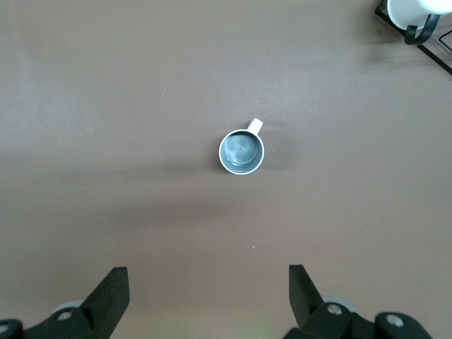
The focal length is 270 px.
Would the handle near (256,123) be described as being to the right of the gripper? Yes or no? Yes.
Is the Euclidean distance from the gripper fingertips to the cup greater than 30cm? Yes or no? Yes.
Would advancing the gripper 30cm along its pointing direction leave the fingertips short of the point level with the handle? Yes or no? Yes.
